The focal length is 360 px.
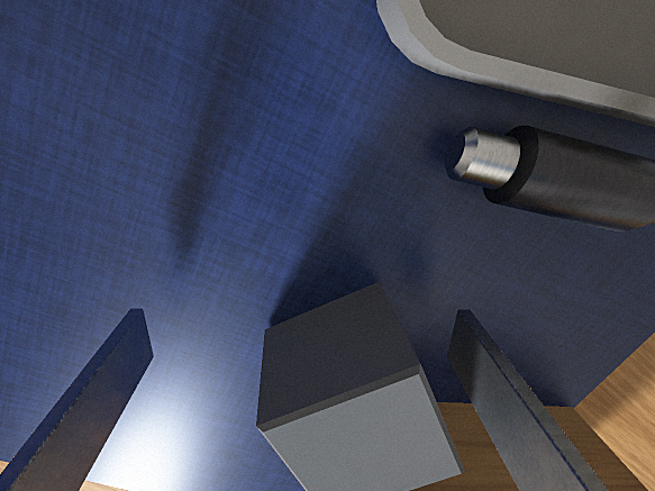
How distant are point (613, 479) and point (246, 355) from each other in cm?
12.0

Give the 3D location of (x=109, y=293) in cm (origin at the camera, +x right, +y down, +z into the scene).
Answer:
(-6.5, 1.4, 10.1)

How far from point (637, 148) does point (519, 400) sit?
0.257 feet

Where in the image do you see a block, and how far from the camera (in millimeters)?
(352, 405), 75 millimeters

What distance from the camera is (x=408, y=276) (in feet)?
0.36

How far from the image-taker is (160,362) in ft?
0.37

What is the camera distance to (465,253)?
0.357ft

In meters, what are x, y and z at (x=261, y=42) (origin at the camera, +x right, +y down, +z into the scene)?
(-0.015, -0.045, 0.082)

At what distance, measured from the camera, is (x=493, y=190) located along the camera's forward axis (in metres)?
0.09

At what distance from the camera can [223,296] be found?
10.5 centimetres

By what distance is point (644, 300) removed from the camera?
0.12 meters

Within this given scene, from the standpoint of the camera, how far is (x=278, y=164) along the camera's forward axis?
0.09 meters

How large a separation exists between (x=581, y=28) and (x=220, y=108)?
0.08 metres

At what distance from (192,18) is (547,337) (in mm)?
139

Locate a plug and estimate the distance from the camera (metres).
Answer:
(563, 176), 0.083 metres

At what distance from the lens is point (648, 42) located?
8.9cm
